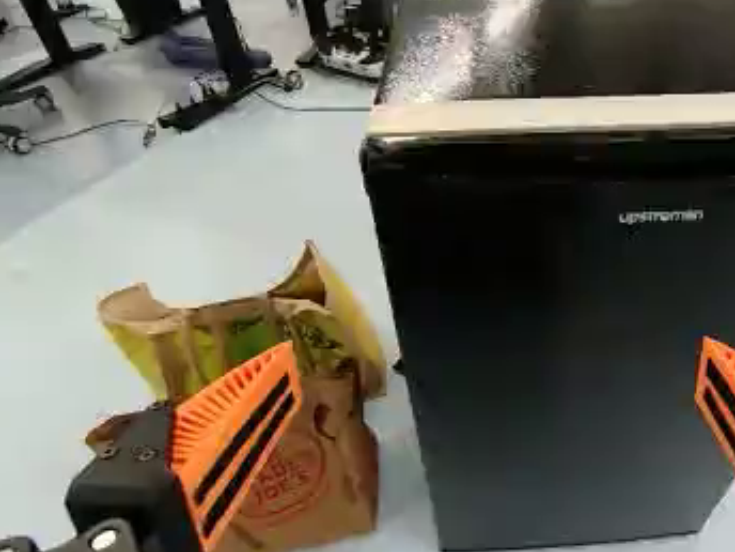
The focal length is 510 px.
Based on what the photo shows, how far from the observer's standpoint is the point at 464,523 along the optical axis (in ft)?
2.62

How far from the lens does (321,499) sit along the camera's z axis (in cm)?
90.5

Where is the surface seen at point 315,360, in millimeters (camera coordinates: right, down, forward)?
(-96, 168, 1089)

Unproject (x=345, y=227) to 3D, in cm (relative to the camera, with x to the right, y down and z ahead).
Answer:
(-5.9, -14.5, 158.1)

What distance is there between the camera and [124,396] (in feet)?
4.17

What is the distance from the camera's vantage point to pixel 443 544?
0.87m

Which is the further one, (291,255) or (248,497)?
(291,255)

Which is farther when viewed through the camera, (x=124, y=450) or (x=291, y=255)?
(x=291, y=255)

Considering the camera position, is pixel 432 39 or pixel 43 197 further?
pixel 43 197

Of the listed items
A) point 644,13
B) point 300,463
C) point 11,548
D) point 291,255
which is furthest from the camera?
point 291,255

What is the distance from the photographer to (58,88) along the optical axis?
2672 mm

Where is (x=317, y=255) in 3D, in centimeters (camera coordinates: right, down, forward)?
(-8.7, -3.9, 100.2)

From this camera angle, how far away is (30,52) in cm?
307.2

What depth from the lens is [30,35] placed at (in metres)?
3.30

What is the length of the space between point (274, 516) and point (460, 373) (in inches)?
21.13

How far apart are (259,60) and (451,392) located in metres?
2.26

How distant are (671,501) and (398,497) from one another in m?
0.48

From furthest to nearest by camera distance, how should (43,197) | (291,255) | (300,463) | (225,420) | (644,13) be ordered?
(43,197) > (291,255) > (300,463) > (644,13) > (225,420)

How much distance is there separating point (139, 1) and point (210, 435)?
3.54 meters

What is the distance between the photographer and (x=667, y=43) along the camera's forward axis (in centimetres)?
44.6

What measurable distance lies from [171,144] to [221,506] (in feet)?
7.03

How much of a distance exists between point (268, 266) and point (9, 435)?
62.6 centimetres

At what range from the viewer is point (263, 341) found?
107.6 cm
